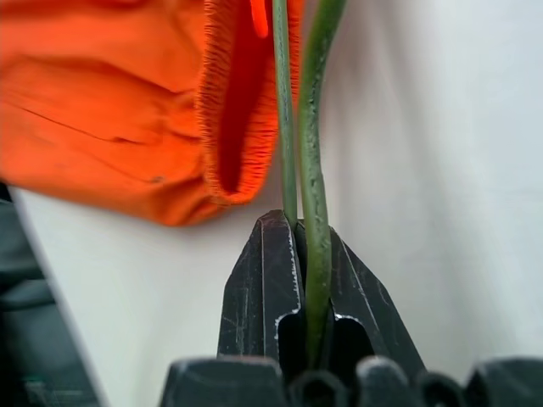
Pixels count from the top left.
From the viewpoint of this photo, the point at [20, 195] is 20.5 centimetres away.
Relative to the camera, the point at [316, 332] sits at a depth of 6.1 centimetres.
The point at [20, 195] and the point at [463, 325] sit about 25.4 centimetres from each other.
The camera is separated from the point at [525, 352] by 14.3 centimetres.
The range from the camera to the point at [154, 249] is 18.0 centimetres.
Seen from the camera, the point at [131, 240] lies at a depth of 18.4 centimetres.
